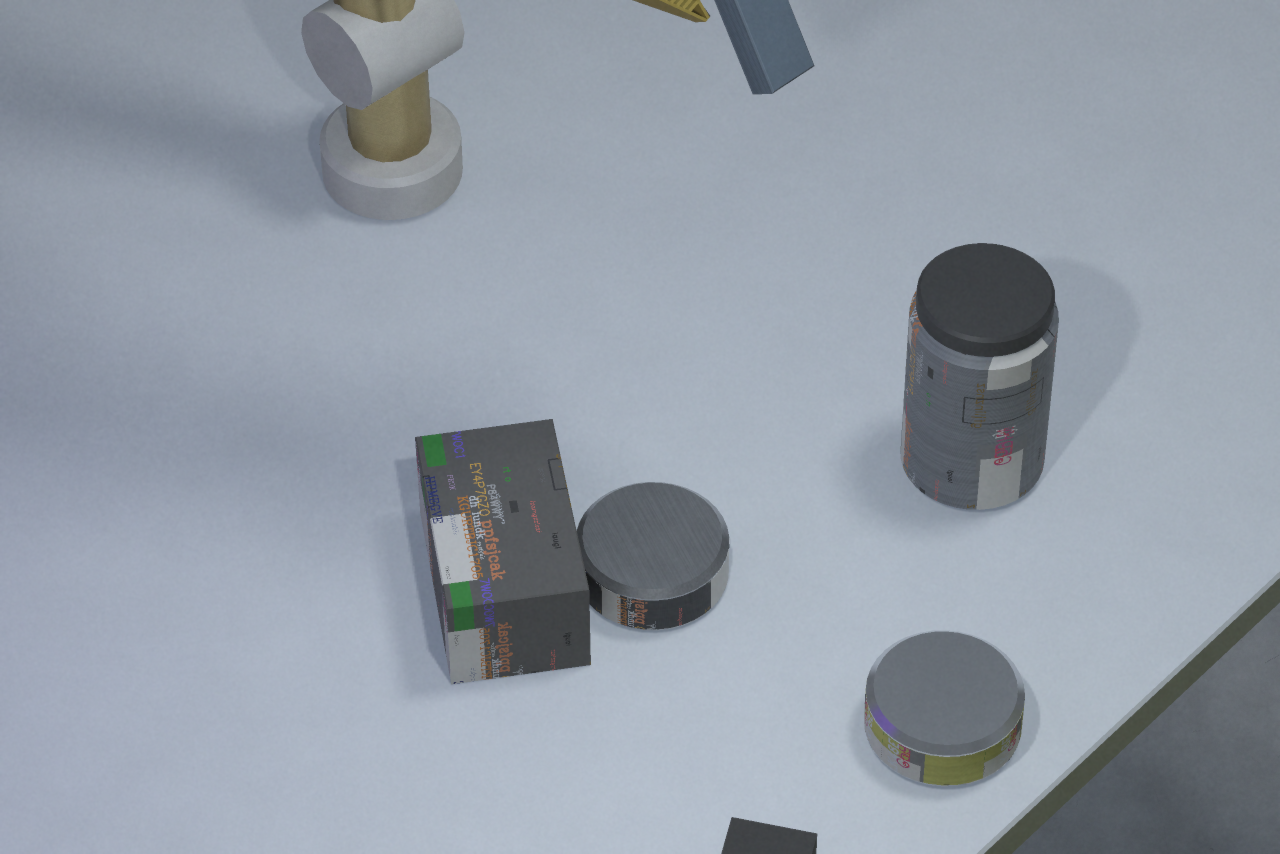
The range from the camera to the surface at (568, 249) is 2.46 m.
Looking through the camera, the box seen at (503, 551) is about 2.22 m away.
The depth at the can seen at (654, 555) is 2.26 m.
The distance separating the box seen at (503, 551) and the jar seen at (979, 376) is roughly 0.28 m.
Seen from the camera, the jar seen at (979, 376) lies at a depth of 2.23 m.
From the lens, the surface at (446, 185) is about 2.47 m away.
Measured from the camera, the surface at (1036, 837) is 3.27 m away.
